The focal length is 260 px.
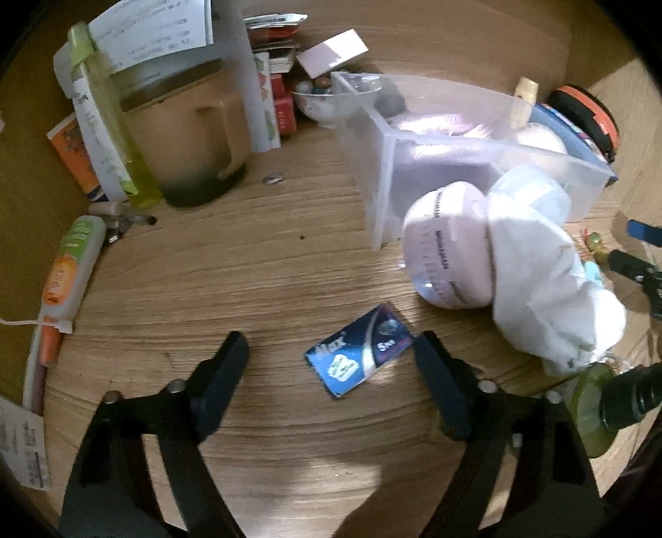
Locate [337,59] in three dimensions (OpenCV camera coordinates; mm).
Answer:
(7, -220, 203)

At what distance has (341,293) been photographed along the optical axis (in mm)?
142

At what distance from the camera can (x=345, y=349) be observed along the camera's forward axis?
0.11 metres

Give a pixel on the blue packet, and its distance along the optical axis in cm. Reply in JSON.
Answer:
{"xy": [359, 361], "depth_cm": 11.1}

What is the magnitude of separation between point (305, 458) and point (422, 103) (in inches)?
12.38

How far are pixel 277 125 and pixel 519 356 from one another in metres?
0.28

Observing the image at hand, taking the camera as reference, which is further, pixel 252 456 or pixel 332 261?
pixel 332 261

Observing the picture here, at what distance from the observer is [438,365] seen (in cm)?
8.4

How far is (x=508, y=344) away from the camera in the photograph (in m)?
0.11

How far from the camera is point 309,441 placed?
95mm

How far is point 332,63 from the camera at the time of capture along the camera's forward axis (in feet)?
0.68

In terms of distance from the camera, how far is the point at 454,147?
0.10 metres

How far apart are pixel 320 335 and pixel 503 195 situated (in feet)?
0.37

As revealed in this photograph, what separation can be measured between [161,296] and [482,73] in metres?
0.50

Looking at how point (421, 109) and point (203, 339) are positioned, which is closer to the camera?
point (203, 339)

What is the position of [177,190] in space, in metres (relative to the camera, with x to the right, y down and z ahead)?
(-0.127, -0.064, 0.175)

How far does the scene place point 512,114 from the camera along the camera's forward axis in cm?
22.1

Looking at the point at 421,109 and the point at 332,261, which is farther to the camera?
the point at 421,109
